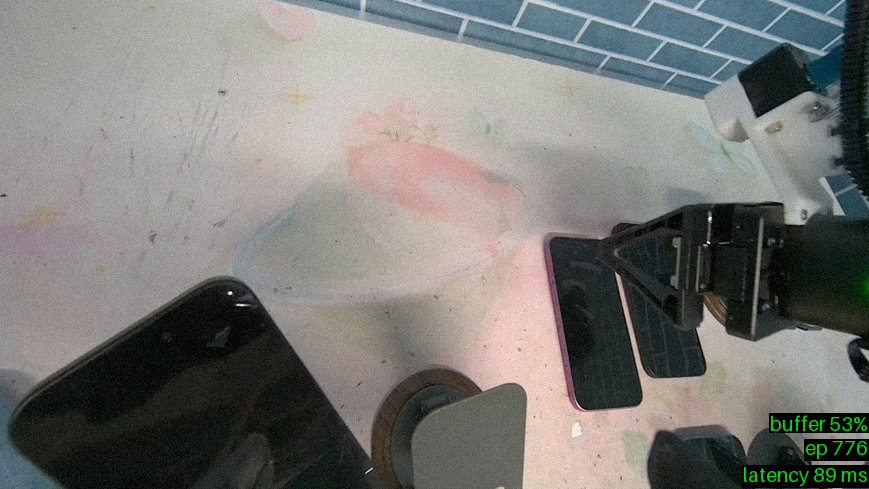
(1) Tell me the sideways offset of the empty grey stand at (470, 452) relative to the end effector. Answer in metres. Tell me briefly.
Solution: 0.009 meters to the right, roughly.
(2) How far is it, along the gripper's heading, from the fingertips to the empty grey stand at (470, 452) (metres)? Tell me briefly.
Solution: Close to 0.075 meters.
